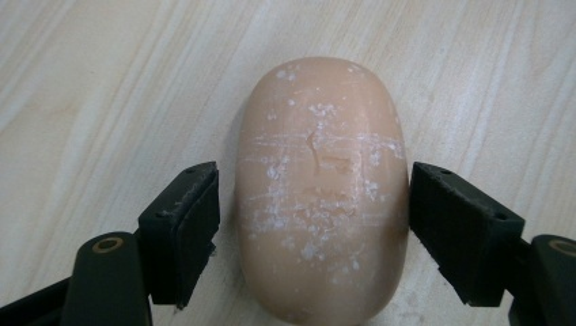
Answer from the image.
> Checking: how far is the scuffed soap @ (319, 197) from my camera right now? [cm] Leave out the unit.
9.0
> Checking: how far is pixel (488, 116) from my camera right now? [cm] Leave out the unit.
12.1
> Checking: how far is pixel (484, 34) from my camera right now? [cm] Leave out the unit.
12.6
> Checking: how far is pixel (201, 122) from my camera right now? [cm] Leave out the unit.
12.1
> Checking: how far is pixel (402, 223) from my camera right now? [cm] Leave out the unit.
8.2
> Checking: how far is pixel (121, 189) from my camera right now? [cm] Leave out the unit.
11.8
